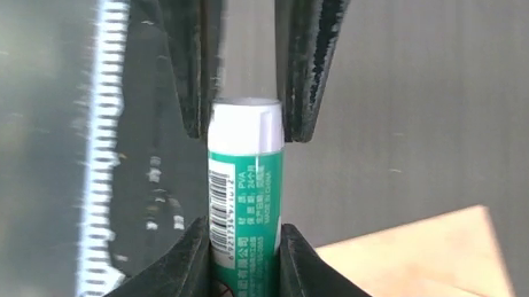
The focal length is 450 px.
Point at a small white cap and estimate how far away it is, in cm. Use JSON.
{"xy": [244, 127], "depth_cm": 10.4}
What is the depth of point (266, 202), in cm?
11.1
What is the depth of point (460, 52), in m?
0.426
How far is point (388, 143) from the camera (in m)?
0.426
